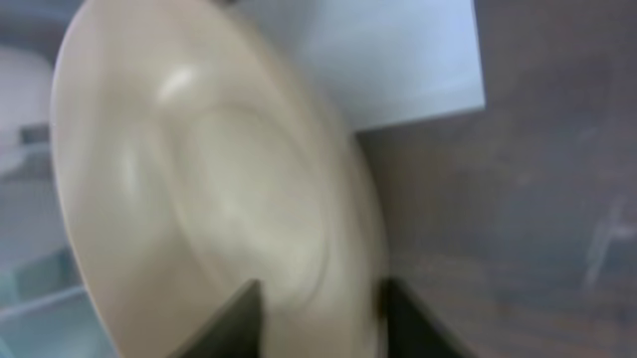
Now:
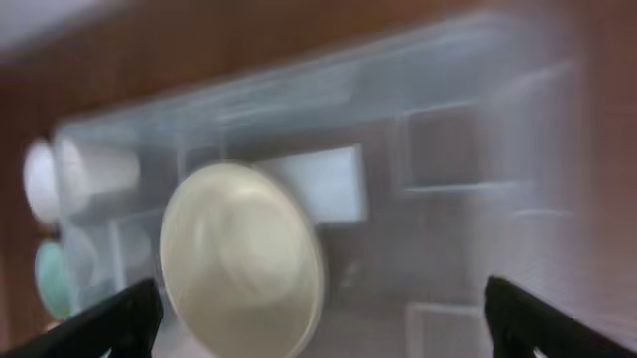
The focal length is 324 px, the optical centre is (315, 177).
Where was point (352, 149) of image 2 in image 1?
out of view
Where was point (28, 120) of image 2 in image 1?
out of view
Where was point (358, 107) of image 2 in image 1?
out of view
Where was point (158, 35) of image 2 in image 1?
out of view
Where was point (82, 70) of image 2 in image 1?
out of view
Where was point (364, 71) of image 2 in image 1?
out of view
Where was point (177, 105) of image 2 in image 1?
out of view
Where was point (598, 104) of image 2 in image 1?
out of view
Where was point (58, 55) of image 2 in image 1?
out of view
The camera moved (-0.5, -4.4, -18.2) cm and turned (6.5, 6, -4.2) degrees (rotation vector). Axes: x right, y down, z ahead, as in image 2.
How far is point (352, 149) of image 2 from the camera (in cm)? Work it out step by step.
Same point in image 1: out of view, so can't triangulate
Depth by eye ≈ 30.5 cm
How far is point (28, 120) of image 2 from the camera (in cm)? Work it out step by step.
Same point in image 1: out of view, so can't triangulate
Depth by eye ≈ 59.7 cm
